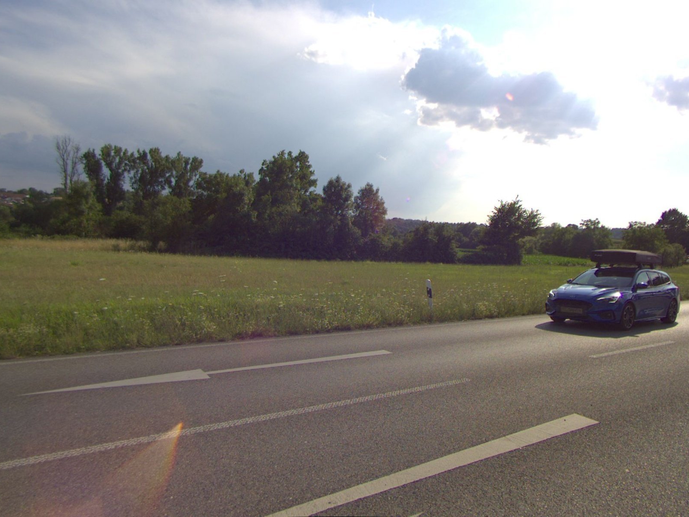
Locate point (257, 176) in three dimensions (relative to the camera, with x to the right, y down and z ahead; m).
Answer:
(-10.78, -9.75, 52.55)

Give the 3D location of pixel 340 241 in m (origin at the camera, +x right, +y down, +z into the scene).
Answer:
(-0.46, -1.85, 49.84)

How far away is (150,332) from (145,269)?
725 cm

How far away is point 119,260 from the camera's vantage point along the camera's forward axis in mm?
16096

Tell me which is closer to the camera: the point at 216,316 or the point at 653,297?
the point at 216,316

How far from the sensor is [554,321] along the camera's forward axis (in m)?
10.8

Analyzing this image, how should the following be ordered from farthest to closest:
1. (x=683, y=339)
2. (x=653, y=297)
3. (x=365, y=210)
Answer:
(x=365, y=210) → (x=653, y=297) → (x=683, y=339)

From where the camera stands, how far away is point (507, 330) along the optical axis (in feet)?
29.8

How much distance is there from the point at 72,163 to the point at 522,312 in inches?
3035

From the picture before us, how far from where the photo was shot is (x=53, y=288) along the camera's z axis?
9725mm

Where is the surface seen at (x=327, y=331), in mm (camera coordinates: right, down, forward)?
(-359, 1429, 8614)

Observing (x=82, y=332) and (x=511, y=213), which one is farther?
(x=511, y=213)

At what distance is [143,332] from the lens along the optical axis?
7.41m

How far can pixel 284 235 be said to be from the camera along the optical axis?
1843 inches

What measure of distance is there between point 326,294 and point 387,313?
1.97 meters

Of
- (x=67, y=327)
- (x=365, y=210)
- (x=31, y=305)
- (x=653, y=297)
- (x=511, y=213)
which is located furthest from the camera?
(x=511, y=213)

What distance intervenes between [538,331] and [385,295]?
12.1 feet

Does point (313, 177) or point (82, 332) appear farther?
point (313, 177)

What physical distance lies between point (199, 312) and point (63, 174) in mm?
75201

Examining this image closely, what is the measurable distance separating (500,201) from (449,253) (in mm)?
14053

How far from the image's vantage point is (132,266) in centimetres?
1465

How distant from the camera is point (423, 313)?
423 inches

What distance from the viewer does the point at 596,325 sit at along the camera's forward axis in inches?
396
